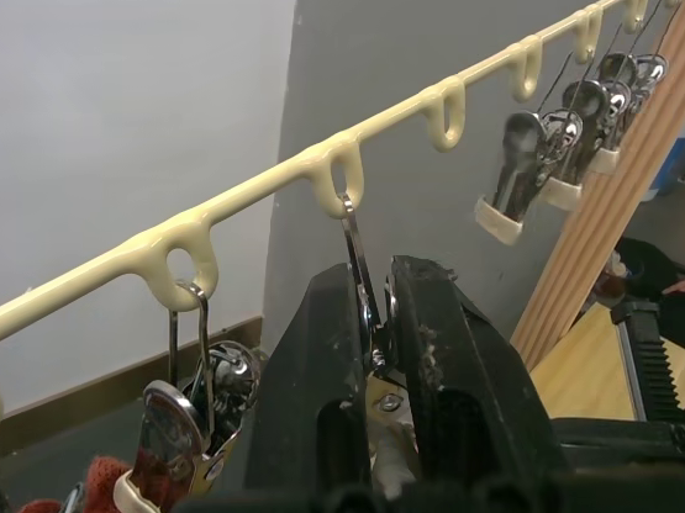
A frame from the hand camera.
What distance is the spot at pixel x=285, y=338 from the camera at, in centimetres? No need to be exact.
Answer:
8 centimetres
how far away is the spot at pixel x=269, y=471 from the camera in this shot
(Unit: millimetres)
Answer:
62 millimetres
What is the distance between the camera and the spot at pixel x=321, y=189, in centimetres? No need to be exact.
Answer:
10 centimetres
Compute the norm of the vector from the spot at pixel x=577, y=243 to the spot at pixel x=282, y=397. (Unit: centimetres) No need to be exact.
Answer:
41 centimetres
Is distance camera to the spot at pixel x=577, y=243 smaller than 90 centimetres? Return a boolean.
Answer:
True
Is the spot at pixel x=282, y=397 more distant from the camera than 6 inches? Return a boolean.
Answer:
False
